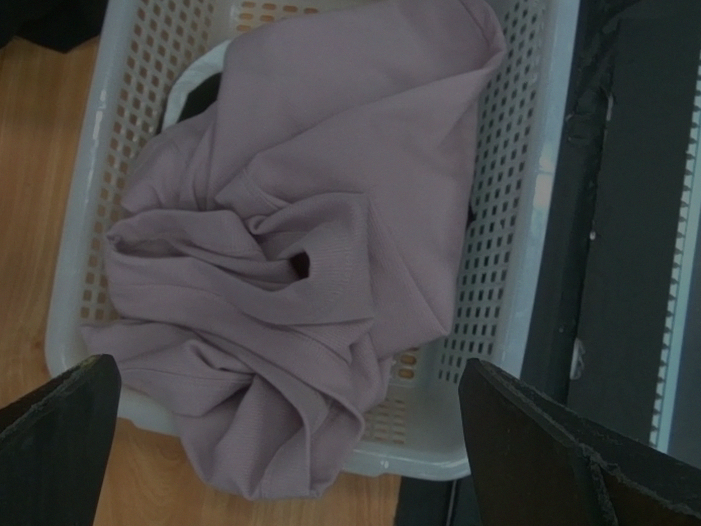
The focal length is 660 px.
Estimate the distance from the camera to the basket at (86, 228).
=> 37.3 centimeters, roughly.
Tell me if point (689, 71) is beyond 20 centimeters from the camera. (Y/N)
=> Y
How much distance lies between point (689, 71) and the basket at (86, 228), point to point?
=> Around 41.3 centimeters.
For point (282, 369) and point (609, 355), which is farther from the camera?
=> Point (609, 355) is deeper.
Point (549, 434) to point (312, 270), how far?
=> They're about 23.2 centimeters apart.
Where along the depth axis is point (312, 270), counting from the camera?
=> Approximately 32.6 centimeters.
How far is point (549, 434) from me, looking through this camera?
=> Approximately 10.0 centimeters.
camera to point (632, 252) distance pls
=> Around 46.0 centimeters.
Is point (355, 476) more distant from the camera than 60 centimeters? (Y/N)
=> N
